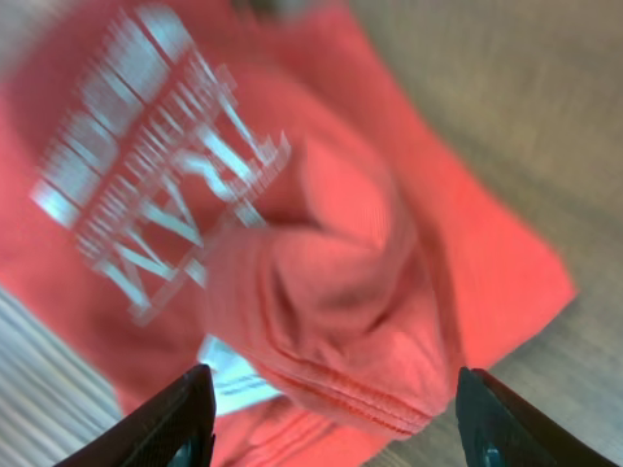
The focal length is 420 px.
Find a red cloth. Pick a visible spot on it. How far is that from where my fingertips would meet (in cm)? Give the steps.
Where the fingertips would meet: pixel (344, 386), depth ≈ 9.5 cm
Red cloth: pixel (207, 245), depth ≈ 16.6 cm
Forward = object depth - fingertip depth = 16.6 - 9.5 = 7.1 cm
Right of the fingertips ≈ -5.4 cm
Down from the fingertips ≈ -2.9 cm
Total distance = sqrt(forward^2 + right^2 + down^2) = sqrt(7.1^2 + (-5.4)^2 + (-2.9)^2) = 9.4 cm
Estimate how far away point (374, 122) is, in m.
0.190
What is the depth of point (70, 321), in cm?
17.3
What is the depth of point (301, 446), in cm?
16.2
